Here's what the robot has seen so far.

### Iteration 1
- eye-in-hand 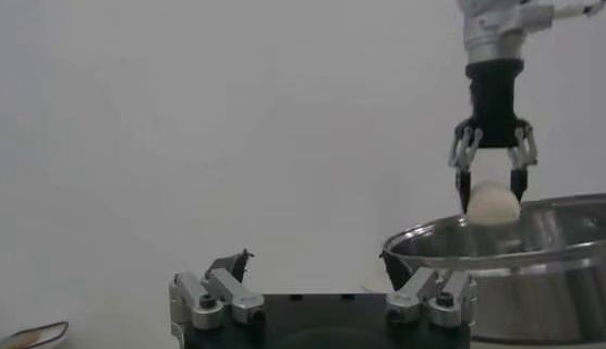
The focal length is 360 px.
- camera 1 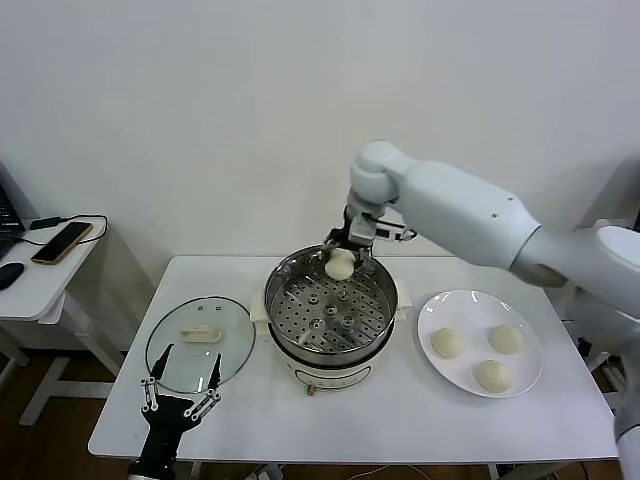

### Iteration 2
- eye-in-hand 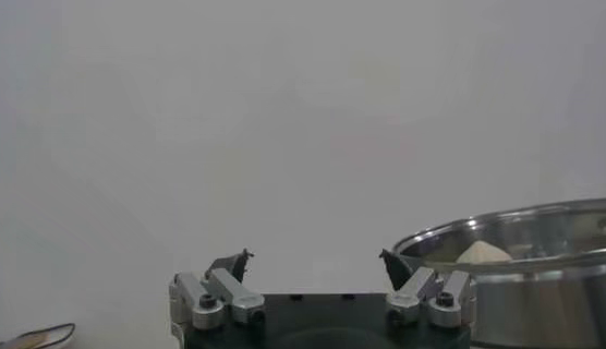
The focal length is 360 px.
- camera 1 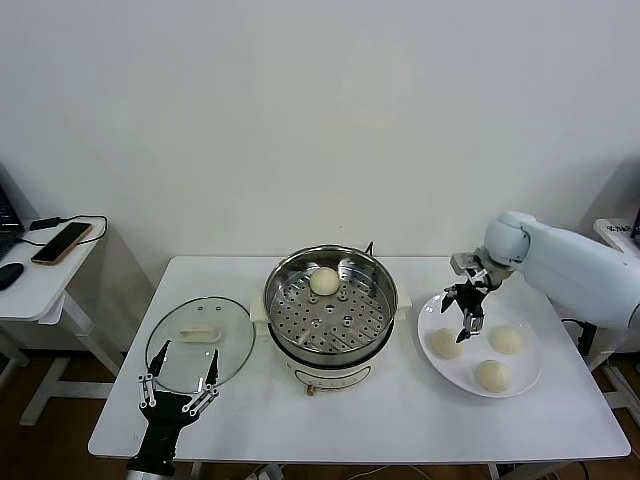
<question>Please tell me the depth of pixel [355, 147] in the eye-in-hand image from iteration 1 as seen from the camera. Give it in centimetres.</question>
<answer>70.5</answer>
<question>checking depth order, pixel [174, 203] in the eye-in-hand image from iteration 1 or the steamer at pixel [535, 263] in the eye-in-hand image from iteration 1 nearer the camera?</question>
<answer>steamer at pixel [535, 263] in the eye-in-hand image from iteration 1</answer>
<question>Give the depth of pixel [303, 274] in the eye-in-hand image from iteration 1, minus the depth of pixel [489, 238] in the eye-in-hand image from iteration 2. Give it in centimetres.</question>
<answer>18.0</answer>
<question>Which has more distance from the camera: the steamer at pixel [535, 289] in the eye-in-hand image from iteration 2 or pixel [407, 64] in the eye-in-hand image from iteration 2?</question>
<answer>pixel [407, 64] in the eye-in-hand image from iteration 2</answer>
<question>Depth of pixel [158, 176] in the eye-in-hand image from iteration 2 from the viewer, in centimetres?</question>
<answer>67.2</answer>
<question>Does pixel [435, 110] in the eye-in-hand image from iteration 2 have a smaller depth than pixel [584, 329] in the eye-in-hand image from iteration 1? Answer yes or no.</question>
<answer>No</answer>
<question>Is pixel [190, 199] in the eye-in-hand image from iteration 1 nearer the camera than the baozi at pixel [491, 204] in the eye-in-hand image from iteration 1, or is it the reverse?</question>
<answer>baozi at pixel [491, 204] in the eye-in-hand image from iteration 1</answer>
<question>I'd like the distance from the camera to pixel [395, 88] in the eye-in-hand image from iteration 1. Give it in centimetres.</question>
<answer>71.4</answer>
